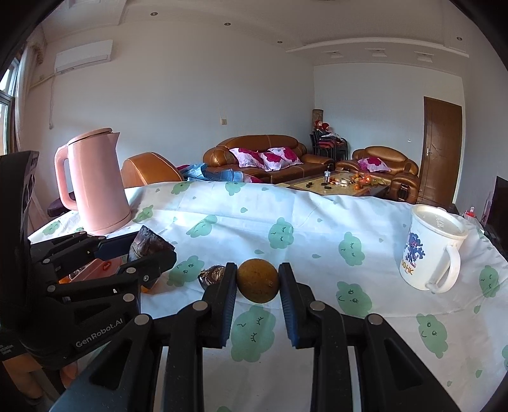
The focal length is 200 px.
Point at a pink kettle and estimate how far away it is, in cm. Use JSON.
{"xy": [101, 203], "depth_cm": 32.1}
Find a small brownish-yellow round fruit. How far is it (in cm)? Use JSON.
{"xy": [256, 276], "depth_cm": 10.5}
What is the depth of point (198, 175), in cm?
137.0
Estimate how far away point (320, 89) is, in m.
3.709
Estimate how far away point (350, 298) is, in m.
0.195
